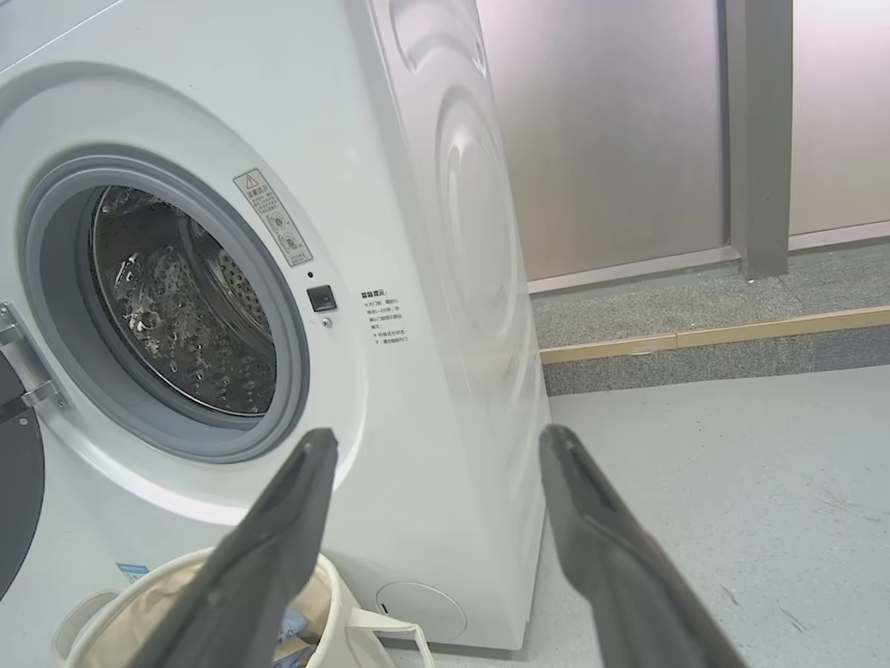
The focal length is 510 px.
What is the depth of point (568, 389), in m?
1.111
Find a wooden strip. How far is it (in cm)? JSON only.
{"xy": [814, 323], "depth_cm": 93.7}
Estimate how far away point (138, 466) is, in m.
0.640
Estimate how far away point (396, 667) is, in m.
0.628
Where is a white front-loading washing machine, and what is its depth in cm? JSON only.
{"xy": [442, 309], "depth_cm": 44.2}
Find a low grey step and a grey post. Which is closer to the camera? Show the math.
Low grey step: pixel (711, 292), depth: about 113.4 cm
Grey post: pixel (755, 133), depth: about 101.2 cm
Depths: 101.2 < 113.4
Answer: grey post
